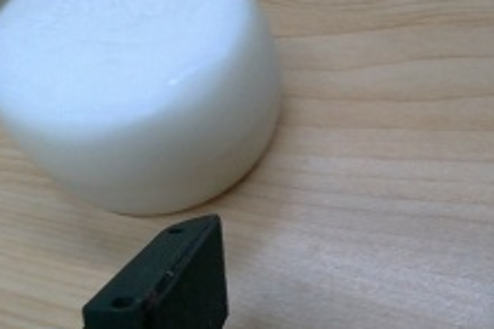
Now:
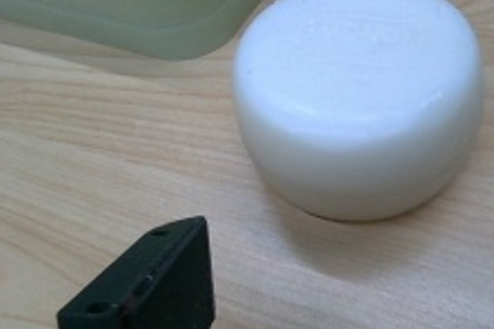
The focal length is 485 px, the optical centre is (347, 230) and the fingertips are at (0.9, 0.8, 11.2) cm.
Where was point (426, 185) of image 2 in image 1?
[214, 170]
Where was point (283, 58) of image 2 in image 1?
[31, 41]
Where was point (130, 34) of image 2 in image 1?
out of view
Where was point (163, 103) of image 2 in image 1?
out of view
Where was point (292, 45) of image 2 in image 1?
[44, 25]
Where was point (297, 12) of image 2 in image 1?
out of view
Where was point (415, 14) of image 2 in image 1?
out of view
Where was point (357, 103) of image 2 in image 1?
[104, 85]
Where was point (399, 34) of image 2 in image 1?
[163, 5]
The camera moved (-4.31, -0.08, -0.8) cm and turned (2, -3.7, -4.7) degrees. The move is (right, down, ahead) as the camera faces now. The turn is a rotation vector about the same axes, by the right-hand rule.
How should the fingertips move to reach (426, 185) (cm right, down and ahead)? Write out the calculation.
In image 1: (214, 170)
Lens distortion: small
Corrected for the turn = (214, 170) rotated by (-2, 3.7, 4.7) degrees = (252, 179)
Disparity in x = 252 - 426 = -174 px
Pixels from centre = 252 - 347 = -95 px
Depth = (focal length · move right - pixels from centre · move ahead) / disparity = (485 · (-4.31) - (-95) · (-0.8)) / (-174) = (-2090.35 - 76) / (-174) = -2166.35 / (-174) = 12.5 cm
Right of the camera = (x - centre x) · depth / focal length = (426 - 347) · 12.5 / 485 = 2.0 cm
Down from the camera = (y - centre y) · depth / focal length = (185 - 230) · 12.5 / 485 = -1.2 cm
From the fingertips = (right, down, depth) - fingertips = (2.0, -1.2, 12.5) - (0.9, 0.8, 11.2) = (1.1, -2.0, 1.3) cm
Is that point where the fingertips would close? no
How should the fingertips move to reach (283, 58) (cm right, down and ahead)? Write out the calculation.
In image 1: (31, 41)
Lens distortion: small
Corrected for the turn = (31, 41) rotated by (-2, 3.7, 4.7) degrees = (92, 44)
Disparity in x = 92 - 283 = -191 px
Pixels from centre = 92 - 347 = -255 px
Depth = (focal length · move right - pixels from centre · move ahead) / disparity = (485 · (-4.31) - (-255) · (-0.8)) / (-191) = (-2090.35 - 204) / (-191) = -2294.35 / (-191) = 12.0 cm
Right of the camera = (x - centre x) · depth / focal length = (283 - 347) · 12.0 / 485 = -1.6 cm
Down from the camera = (y - centre y) · depth / focal length = (58 - 230) · 12.0 / 485 = -4.3 cm
From the fingertips = (right, down, depth) - fingertips = (-1.6, -4.3, 12.0) - (0.9, 0.8, 11.2) = (-2.5, -5.1, 0.8) cm
Is that point where the fingertips would close? no
